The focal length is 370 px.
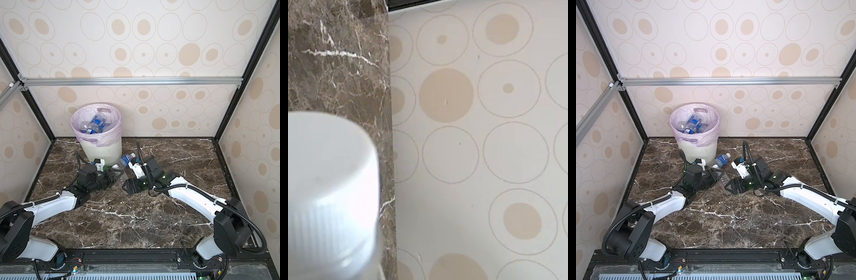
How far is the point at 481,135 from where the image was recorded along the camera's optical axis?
76.1 centimetres

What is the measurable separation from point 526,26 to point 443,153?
272mm

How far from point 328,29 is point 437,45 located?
0.37 meters

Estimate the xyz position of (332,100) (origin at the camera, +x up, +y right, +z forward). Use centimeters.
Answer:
(4.7, -12.1, 45.5)

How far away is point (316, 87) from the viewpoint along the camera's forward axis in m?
0.41

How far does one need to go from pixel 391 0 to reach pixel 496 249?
0.50 m

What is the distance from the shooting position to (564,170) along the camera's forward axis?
73.1 cm

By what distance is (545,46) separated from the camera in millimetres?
756

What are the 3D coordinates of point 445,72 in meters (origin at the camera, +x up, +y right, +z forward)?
(0.130, 0.029, 0.787)

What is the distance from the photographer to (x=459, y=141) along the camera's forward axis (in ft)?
2.52

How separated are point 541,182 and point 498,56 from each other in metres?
0.23

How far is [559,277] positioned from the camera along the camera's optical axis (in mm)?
716

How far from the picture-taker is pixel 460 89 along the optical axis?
77.7 centimetres

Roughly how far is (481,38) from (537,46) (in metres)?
0.10

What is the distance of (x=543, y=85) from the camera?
75.1 centimetres

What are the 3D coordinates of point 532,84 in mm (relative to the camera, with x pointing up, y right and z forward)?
(98, 176, 754)

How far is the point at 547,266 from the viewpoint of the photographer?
0.72 m
